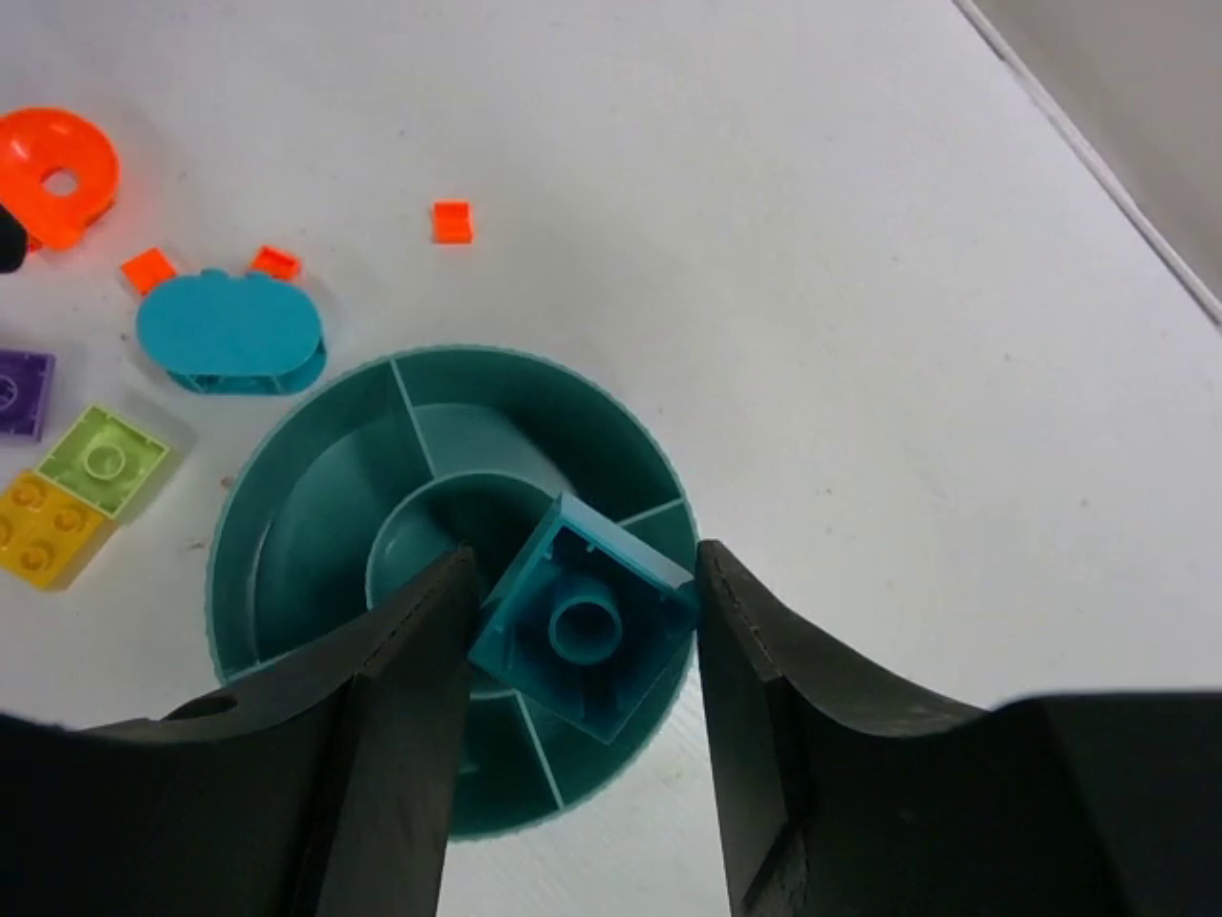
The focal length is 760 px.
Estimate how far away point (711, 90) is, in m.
0.397
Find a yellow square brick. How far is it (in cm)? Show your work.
Position in the image: (52, 533)
Endpoints: (17, 576), (68, 493)
Span in the image = sqrt((68 - 17)^2 + (576 - 493)^2) = 97 px
Real span ≈ 3.2 cm
Depth = focal length * real span / span in the image = 760 * 3.2 / 97 = 25.1 cm
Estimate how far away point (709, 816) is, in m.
0.332
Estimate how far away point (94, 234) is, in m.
0.300
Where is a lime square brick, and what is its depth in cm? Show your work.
Position in the image: (104, 459)
Endpoints: (66, 436), (143, 485)
Span in the image = sqrt((143 - 66)^2 + (485 - 436)^2) = 91 px
Real span ≈ 3.1 cm
Depth = focal length * real span / span in the image = 760 * 3.1 / 91 = 25.9 cm
